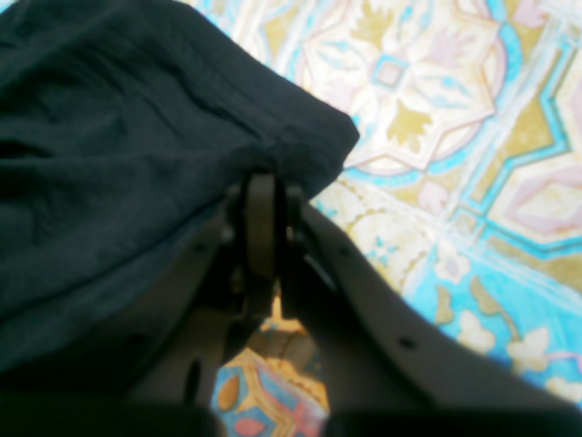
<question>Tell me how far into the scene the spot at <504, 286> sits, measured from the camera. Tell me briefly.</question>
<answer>12.4 centimetres or so.</answer>
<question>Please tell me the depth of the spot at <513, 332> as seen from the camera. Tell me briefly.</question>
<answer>I'd say 12.4 centimetres.</answer>
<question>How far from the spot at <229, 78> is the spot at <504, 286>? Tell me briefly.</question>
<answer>It's about 13.1 centimetres.</answer>
